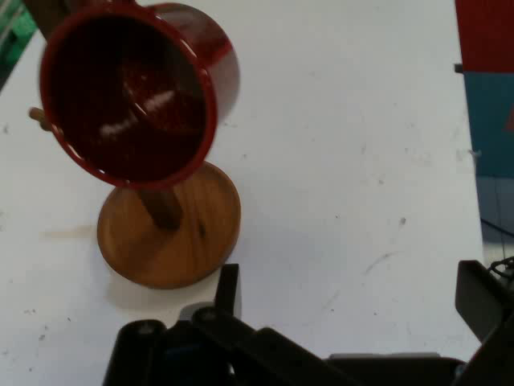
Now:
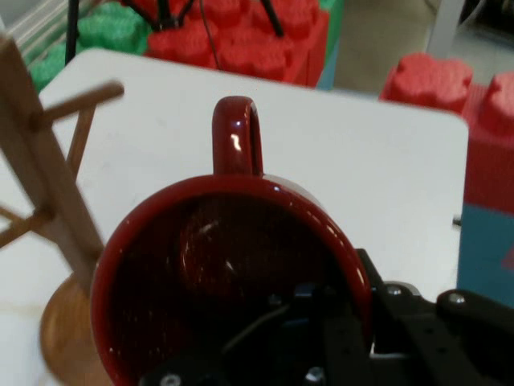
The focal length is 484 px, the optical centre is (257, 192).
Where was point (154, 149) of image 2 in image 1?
hidden
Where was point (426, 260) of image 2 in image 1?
[437, 107]
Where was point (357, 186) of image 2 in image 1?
[358, 58]
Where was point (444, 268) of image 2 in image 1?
[455, 110]
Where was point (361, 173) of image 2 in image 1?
[359, 45]
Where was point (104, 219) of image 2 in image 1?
hidden
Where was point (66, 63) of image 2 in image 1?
hidden
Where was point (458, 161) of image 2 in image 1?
[448, 14]
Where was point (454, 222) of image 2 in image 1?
[456, 69]
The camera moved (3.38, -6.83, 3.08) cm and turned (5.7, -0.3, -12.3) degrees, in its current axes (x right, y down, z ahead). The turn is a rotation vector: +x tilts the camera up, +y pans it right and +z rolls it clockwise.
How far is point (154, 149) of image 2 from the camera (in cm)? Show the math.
In image 1: hidden, so can't triangulate
Depth ≈ 64.0 cm
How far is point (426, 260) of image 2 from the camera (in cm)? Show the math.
In image 1: (437, 107)
Lens distortion: small
Without the rotation = (437, 107) rotated by (-5.7, 0.3, 12.3) degrees = (447, 196)
Shift in y = 196 − 260 = -64 px
Pixels from centre = 196 − 192 = 4 px
Depth = (focal length × move down − pixels from centre × move ahead) ÷ shift = (484 × (-6.83) − 4 × 3.08) ÷ (-64) = (-3305.72 − 12.32) ÷ (-64) = -3318.04 ÷ (-64) = 51.8 cm
